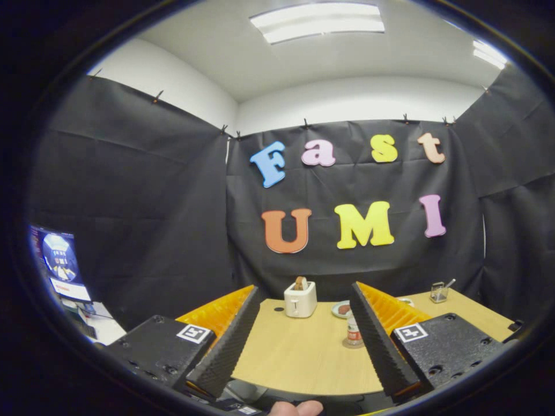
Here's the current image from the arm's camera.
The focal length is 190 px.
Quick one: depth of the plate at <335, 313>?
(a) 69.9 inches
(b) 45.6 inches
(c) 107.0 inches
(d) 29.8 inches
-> d
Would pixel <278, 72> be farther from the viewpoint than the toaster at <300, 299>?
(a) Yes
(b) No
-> a
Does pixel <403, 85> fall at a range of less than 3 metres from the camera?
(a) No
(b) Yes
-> b
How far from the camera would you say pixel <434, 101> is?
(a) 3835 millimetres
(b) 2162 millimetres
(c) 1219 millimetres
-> c
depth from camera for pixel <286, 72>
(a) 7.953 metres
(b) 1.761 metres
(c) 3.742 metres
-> b
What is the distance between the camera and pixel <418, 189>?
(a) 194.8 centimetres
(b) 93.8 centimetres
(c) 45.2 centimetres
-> b
